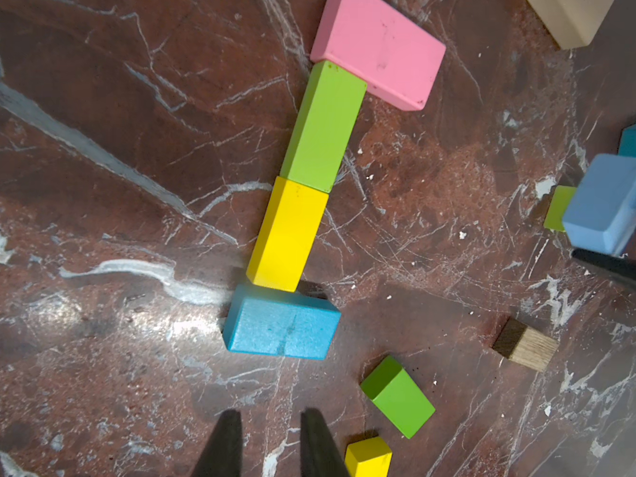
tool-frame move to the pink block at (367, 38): 0.042 metres right / 0.100 metres up / 0.100 metres forward
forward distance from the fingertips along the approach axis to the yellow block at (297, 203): 0.082 metres
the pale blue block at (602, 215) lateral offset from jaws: 0.128 metres right
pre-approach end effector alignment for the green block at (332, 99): 0.027 metres right / 0.078 metres up
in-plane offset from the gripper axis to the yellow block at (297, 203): 0.012 metres right / 0.036 metres up
